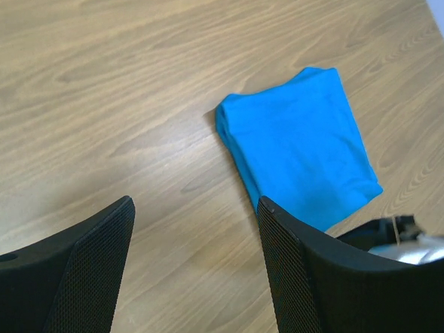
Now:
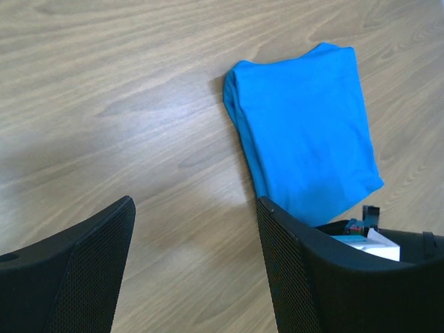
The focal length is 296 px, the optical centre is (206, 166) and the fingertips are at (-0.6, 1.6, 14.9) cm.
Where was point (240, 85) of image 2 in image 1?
[228, 115]
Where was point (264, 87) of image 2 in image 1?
[251, 114]
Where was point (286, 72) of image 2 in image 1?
[271, 99]
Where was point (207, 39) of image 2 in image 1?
[198, 81]
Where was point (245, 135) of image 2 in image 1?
[238, 158]
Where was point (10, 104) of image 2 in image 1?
[41, 155]
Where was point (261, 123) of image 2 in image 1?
[251, 147]
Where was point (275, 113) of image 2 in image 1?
[264, 135]
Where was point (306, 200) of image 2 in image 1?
[303, 210]
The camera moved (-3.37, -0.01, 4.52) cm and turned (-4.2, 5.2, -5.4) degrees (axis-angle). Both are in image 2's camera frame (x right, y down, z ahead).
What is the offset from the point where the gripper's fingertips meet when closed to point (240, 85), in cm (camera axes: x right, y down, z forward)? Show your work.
Same point in image 1: (228, 115)
Lens distortion: small
Without the rotation = (228, 115) rotated by (4.2, -5.2, 5.4) degrees = (207, 94)
Parallax in x = 207 - 240 = -33 px
Pixels from centre = 207 - 206 = 1 px
Depth = (focal length * move right - pixels from centre * move ahead) / parallax = (296 * (-3.37) - 1 * 4.52) / (-33) = (-997.52 - 4.52) / (-33) = -1002.04 / (-33) = 30.4 cm
Right of the camera = (x - centre x) * depth / focal length = (240 - 206) * 30.4 / 296 = 3.5 cm
Down from the camera = (y - centre y) * depth / focal length = (85 - 166) * 30.4 / 296 = -8.3 cm
From the fingertips = (right, down, depth) - fingertips = (3.5, -8.3, 30.4) - (-0.6, 1.6, 14.9) = (4.1, -9.9, 15.5) cm
Would the fingertips close on that exact spot? no
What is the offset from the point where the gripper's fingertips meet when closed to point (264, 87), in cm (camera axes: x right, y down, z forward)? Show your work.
Same point in image 1: (251, 114)
Lens distortion: small
Without the rotation = (251, 114) rotated by (4.2, -5.2, 5.4) degrees = (230, 95)
Parallax in x = 230 - 264 = -34 px
Pixels from centre = 230 - 206 = 24 px
Depth = (focal length * move right - pixels from centre * move ahead) / parallax = (296 * (-3.37) - 24 * 4.52) / (-34) = (-997.52 - 108.48) / (-34) = -1106 / (-34) = 32.5 cm
Right of the camera = (x - centre x) * depth / focal length = (264 - 206) * 32.5 / 296 = 6.4 cm
Down from the camera = (y - centre y) * depth / focal length = (87 - 166) * 32.5 / 296 = -8.7 cm
From the fingertips = (right, down, depth) - fingertips = (6.4, -8.7, 32.5) - (-0.6, 1.6, 14.9) = (7.0, -10.3, 17.6) cm
Would the fingertips close on that exact spot? no
